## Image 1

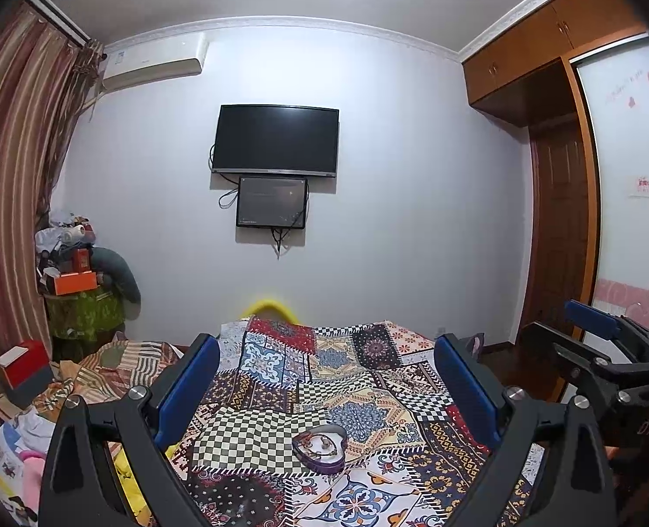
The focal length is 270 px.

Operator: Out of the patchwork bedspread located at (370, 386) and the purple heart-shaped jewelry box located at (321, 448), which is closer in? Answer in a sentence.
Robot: The nearer one is the purple heart-shaped jewelry box.
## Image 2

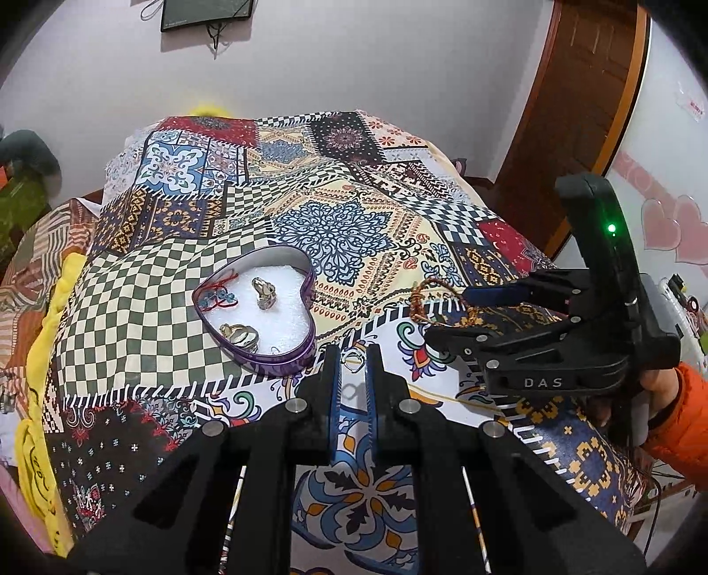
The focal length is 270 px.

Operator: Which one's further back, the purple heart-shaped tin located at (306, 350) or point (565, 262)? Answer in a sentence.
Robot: I think point (565, 262).
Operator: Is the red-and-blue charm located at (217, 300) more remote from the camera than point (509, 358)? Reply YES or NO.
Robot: YES
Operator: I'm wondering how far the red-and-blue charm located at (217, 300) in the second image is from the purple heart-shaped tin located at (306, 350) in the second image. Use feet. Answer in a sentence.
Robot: My estimate is 0.3ft.
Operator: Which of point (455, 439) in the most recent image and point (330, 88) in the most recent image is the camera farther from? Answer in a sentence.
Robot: Point (330, 88) in the most recent image is further away.
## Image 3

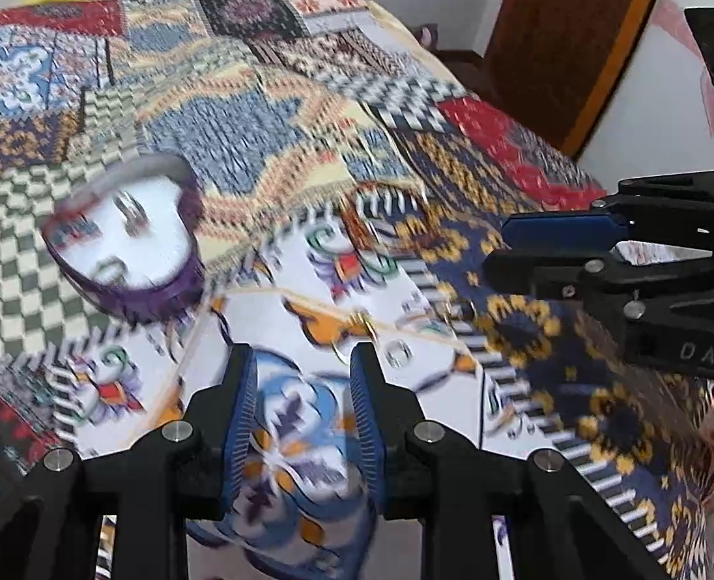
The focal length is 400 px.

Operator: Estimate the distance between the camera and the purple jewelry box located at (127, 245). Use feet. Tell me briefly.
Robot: Roughly 0.6ft from the viewpoint.
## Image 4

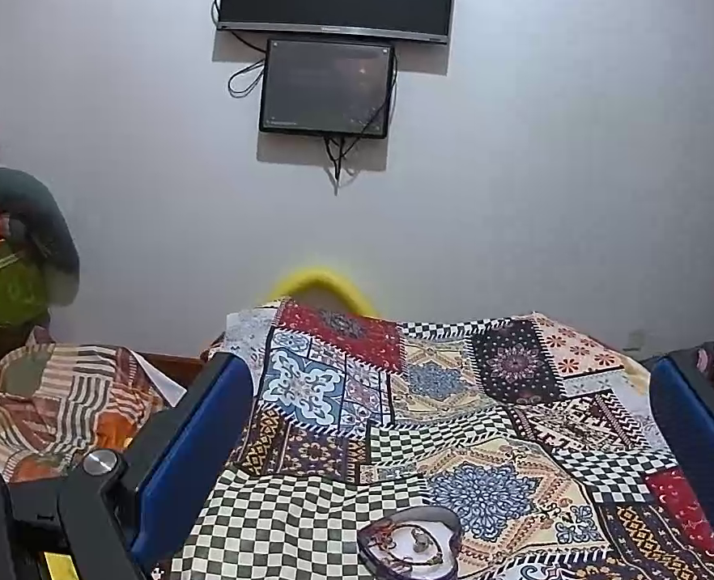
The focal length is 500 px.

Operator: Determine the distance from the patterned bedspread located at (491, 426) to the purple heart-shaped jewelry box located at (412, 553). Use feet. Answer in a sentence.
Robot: It's about 0.9ft.
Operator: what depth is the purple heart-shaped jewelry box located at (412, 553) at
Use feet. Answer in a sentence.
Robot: I'd say 1.4ft.
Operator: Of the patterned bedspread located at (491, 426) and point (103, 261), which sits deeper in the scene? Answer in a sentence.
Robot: Point (103, 261) lies farther out.
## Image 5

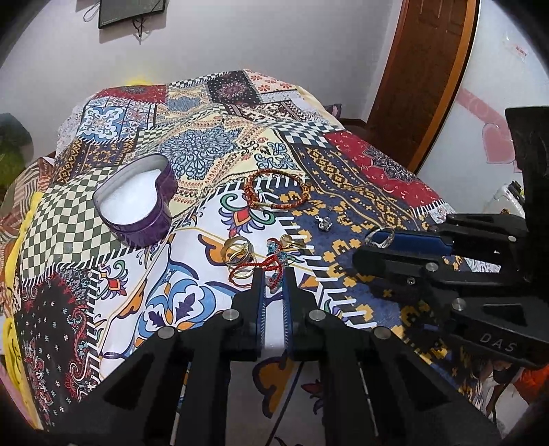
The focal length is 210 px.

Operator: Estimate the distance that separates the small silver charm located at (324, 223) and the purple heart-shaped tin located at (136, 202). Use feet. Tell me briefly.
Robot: roughly 0.6ft
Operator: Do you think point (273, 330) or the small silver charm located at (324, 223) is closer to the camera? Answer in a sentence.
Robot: Point (273, 330) is closer to the camera.
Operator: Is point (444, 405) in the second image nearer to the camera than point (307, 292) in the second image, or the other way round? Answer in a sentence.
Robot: The closer one is point (444, 405) in the second image.
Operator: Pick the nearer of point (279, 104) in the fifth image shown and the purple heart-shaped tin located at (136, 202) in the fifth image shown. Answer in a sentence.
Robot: The purple heart-shaped tin located at (136, 202) in the fifth image shown is closer to the camera.
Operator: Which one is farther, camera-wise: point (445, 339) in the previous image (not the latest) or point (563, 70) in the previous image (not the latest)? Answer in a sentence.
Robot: Point (563, 70) in the previous image (not the latest) is the more distant one.
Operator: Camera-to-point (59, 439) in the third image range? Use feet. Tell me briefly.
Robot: Approximately 0.5ft.
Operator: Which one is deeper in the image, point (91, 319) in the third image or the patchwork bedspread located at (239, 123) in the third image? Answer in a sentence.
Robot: The patchwork bedspread located at (239, 123) in the third image is more distant.
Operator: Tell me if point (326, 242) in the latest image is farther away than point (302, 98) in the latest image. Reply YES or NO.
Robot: NO
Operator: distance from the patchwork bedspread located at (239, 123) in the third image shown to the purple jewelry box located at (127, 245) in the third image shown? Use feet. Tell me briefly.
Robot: Approximately 0.5ft.
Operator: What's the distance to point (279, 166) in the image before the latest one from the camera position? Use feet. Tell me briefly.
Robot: Roughly 5.1ft.
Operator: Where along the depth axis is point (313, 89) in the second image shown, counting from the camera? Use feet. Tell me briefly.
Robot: Somewhere near 3.5ft.
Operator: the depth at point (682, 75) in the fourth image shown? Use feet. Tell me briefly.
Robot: Maybe 4.7ft.
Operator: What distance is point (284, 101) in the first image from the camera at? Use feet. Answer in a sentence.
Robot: It's roughly 4.8ft from the lens.
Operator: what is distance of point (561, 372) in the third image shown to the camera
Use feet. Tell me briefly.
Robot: Close to 0.5ft.
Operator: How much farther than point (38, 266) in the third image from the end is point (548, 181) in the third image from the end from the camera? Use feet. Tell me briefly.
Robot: Roughly 0.4ft farther from the camera.
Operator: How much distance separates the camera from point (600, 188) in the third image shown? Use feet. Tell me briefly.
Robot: Estimated at 1.1ft.
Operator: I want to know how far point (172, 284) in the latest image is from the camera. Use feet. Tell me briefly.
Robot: 0.4ft or so.
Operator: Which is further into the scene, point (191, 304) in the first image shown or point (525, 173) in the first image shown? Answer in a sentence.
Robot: It would be point (525, 173) in the first image shown.
